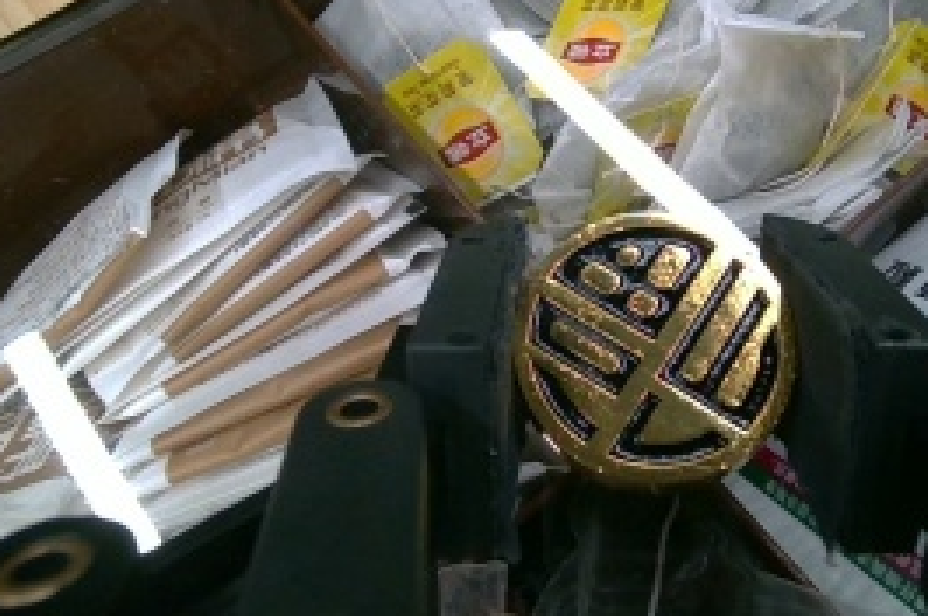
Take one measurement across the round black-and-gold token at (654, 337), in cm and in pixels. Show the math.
Real size ≈ 3.2 cm
Edges: (654, 215), (654, 484)
Apparent size = 484 - 215 = 269 px
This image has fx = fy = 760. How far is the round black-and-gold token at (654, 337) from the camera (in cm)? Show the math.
Depth = focal length · real size / apparent size = 760 · 3.2 / 269 = 9.0 cm
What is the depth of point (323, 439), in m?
0.064
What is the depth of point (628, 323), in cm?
8.8
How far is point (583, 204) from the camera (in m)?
0.139
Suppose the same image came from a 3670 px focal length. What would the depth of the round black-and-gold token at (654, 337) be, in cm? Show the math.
Depth = focal length · real size / apparent size = 3670 · 3.2 / 269 = 43.7 cm
